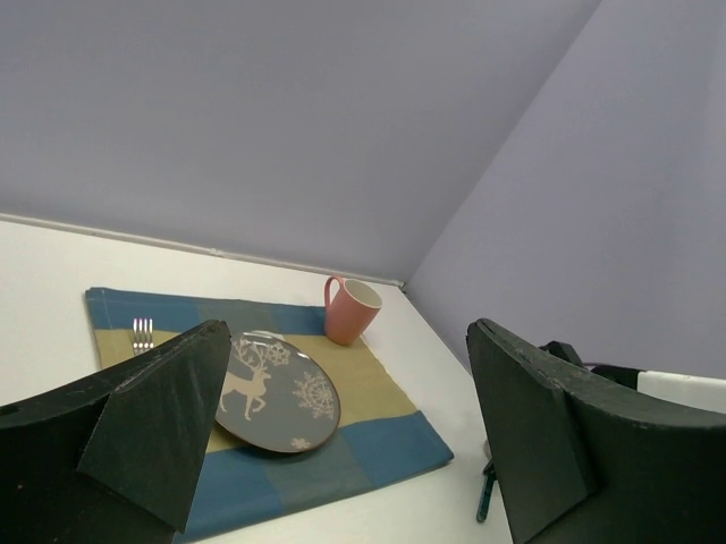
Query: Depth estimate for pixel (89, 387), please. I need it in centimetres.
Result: Maybe 8.9 centimetres.
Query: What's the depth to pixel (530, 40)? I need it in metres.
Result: About 0.902 metres from the camera.
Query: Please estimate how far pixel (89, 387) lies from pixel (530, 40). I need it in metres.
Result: roughly 1.038 metres
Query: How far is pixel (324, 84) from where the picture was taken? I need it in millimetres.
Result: Approximately 765 millimetres.
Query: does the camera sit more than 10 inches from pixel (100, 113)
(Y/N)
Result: Y.
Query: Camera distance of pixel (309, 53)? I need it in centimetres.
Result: It's about 71.9 centimetres away.
